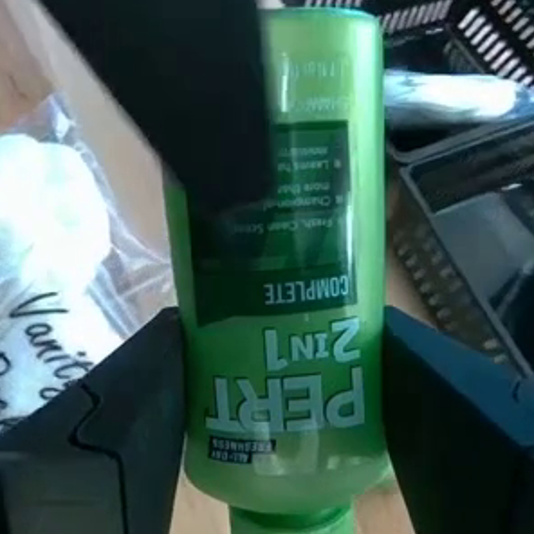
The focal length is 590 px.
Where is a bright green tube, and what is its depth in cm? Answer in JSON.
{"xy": [278, 262], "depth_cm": 8.3}
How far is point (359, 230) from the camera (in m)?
0.087
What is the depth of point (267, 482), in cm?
8.6
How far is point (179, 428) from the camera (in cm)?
8.9
